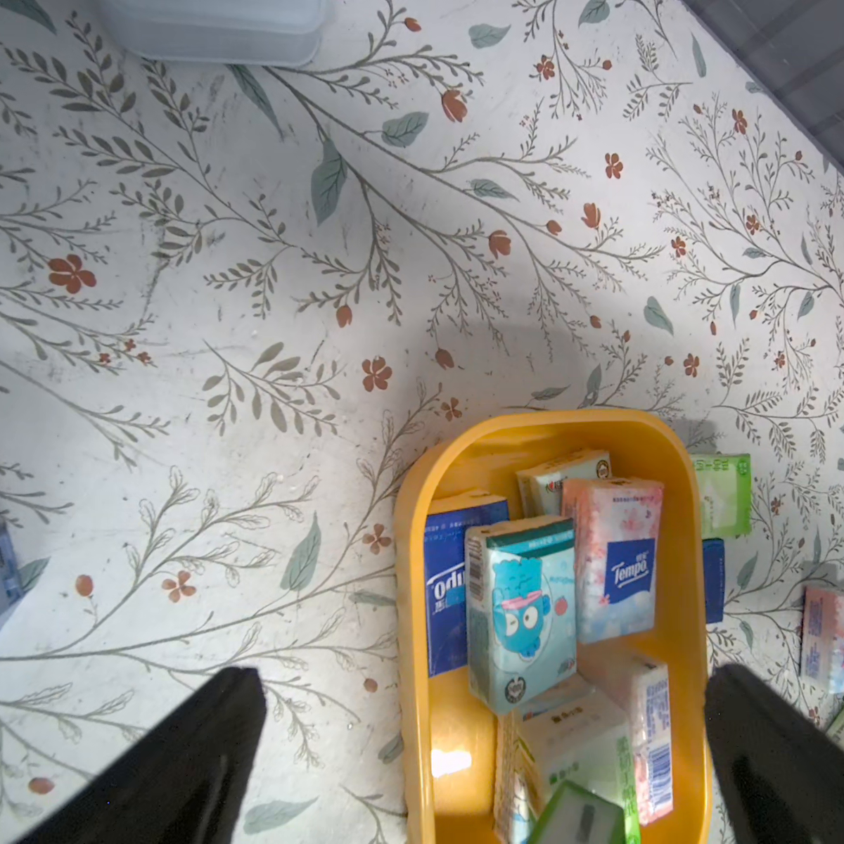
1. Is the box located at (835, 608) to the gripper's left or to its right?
right
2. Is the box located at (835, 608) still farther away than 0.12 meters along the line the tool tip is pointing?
Yes
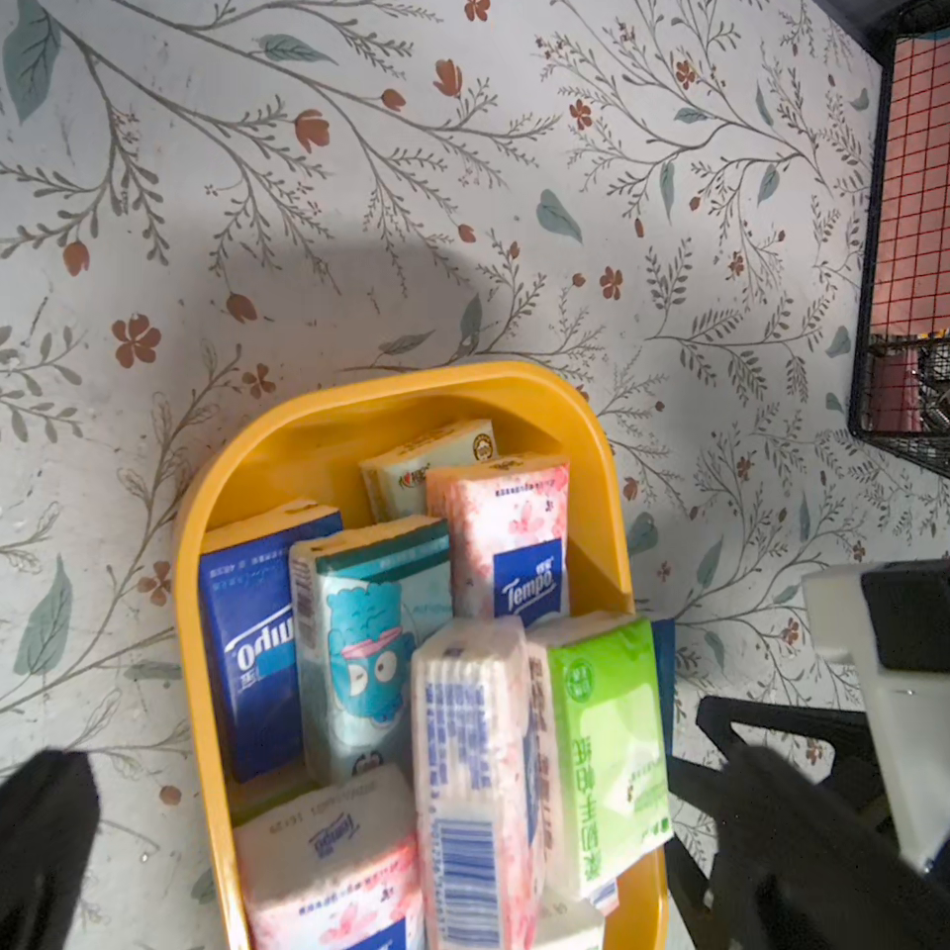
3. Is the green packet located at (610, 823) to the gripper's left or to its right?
right
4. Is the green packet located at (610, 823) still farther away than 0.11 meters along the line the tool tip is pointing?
No
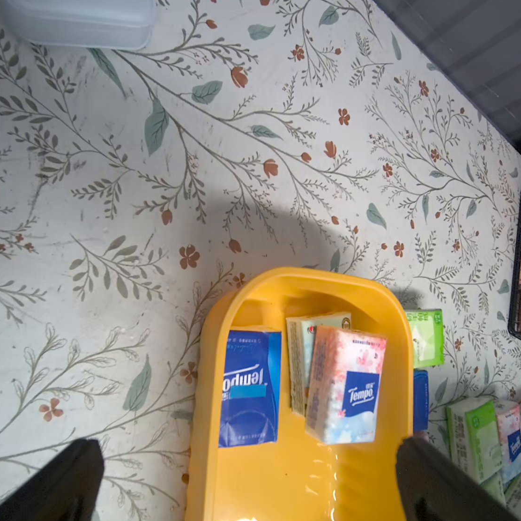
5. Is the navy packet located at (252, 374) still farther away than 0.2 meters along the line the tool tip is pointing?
No
